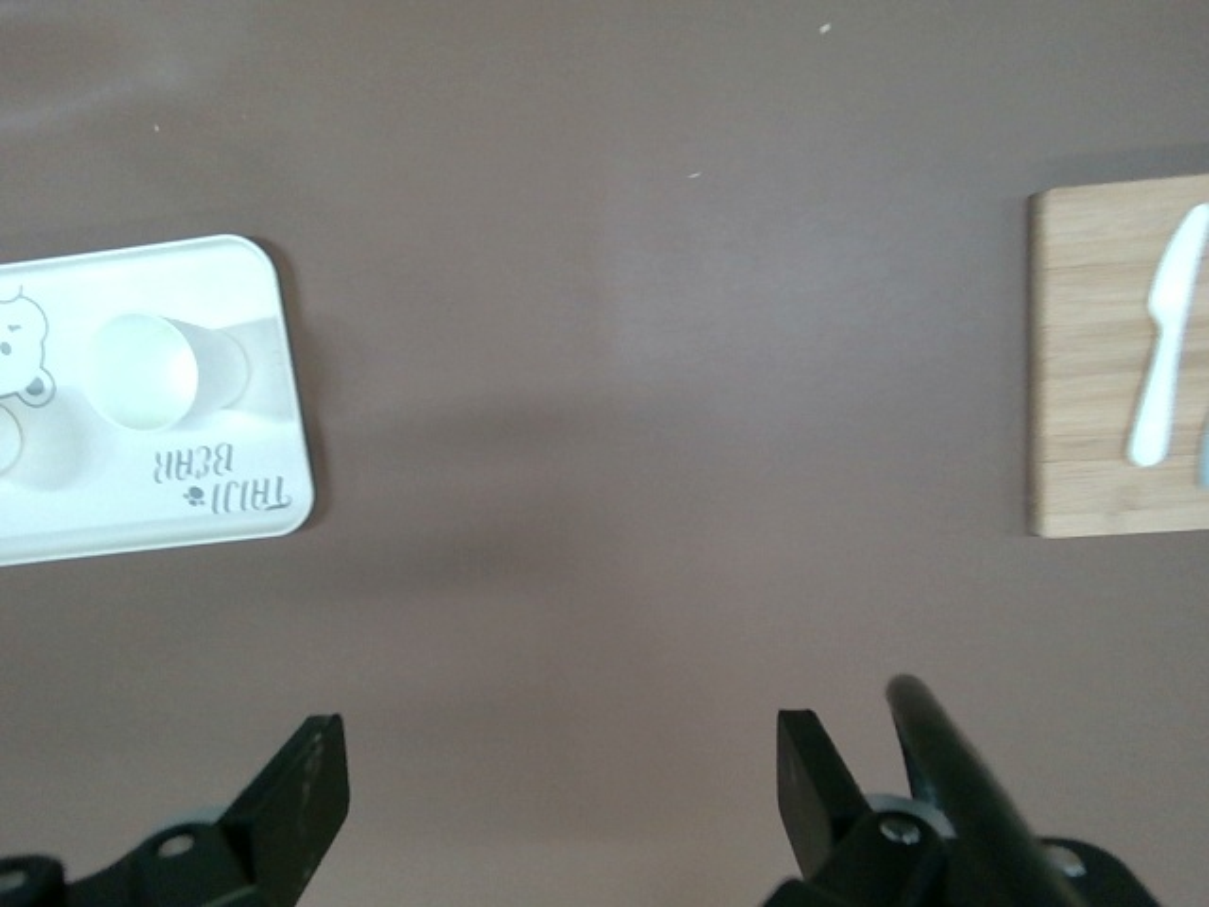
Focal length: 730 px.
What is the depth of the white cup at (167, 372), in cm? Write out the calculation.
Physical size ≈ 7.0 cm
Edge pixels: (167, 318), (167, 426)
Apparent size = 426 − 318 = 108 px
Depth = focal length × physical size / apparent size = 730 × 7.0 / 108 = 47.3 cm
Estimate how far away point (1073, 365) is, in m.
0.493
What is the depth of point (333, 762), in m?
0.143
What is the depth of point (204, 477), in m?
0.549
